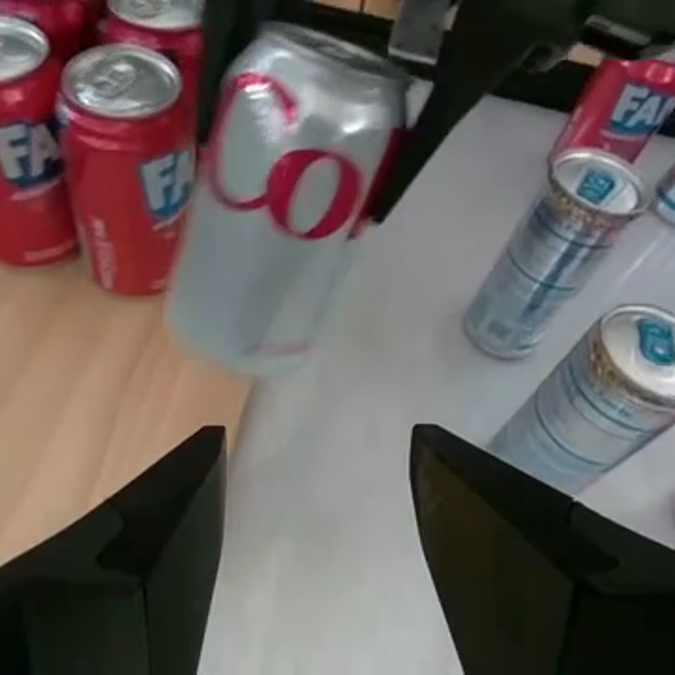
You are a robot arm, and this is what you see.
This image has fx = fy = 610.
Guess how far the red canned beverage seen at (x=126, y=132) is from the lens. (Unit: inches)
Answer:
10.3 inches or so.
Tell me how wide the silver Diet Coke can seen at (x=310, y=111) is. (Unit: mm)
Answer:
About 57 millimetres across.
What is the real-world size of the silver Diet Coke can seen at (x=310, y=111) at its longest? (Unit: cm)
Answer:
Probably 11.9 centimetres.
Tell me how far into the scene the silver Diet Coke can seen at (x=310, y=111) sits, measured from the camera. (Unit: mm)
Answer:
The camera is 178 millimetres from the silver Diet Coke can seen at (x=310, y=111).
